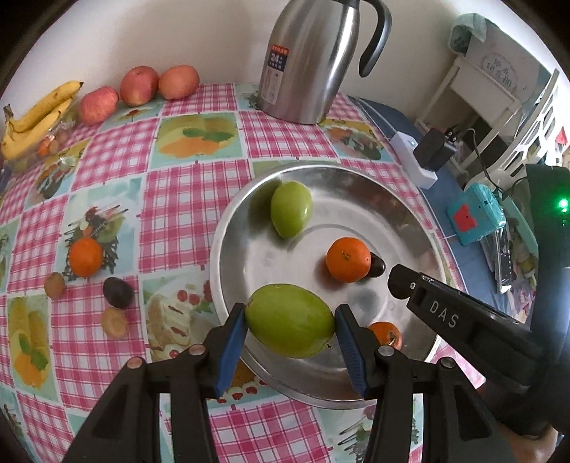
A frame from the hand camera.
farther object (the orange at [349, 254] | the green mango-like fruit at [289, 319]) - The orange
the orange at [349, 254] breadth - 1.5 inches
